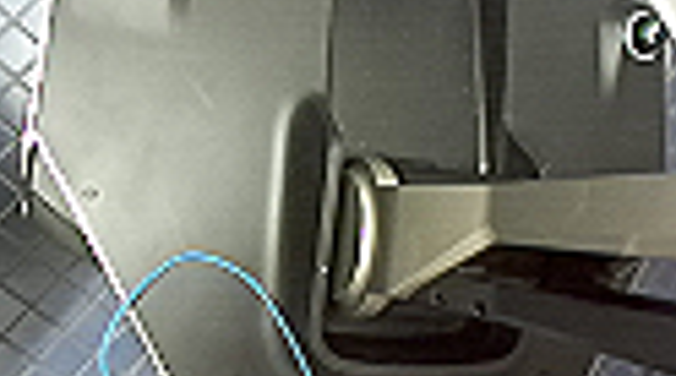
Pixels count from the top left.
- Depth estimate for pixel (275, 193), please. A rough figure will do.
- 40 centimeters
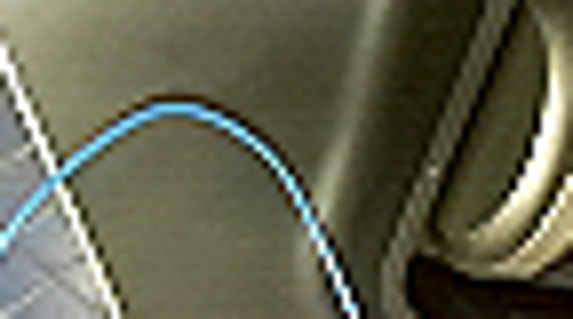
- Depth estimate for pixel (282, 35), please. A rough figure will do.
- 29 centimeters
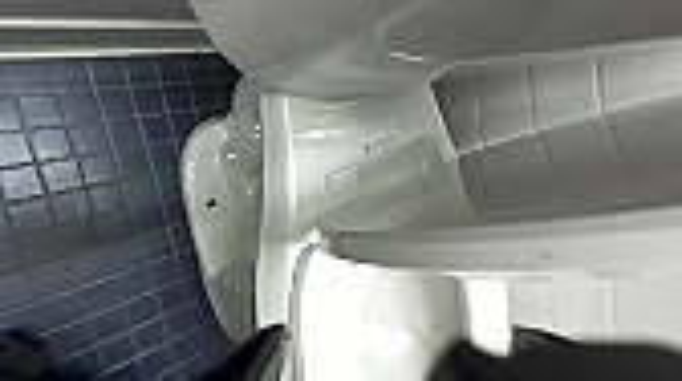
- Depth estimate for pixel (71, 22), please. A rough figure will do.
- 53 centimeters
